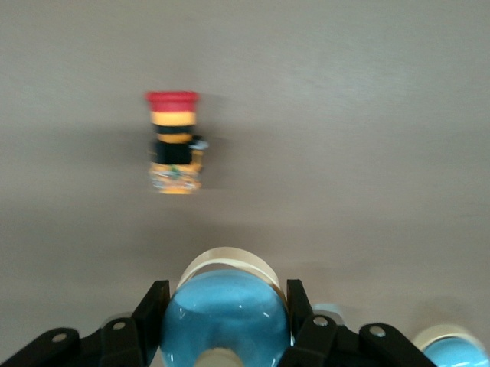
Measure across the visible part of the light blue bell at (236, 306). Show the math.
Actual size ≈ 5.3 cm
Edge pixels: (168, 306), (286, 306)
Size in pixels = 286 - 168 = 118 px
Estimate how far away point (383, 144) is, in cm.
24.4
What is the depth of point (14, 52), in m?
0.232
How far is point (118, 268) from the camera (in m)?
0.276
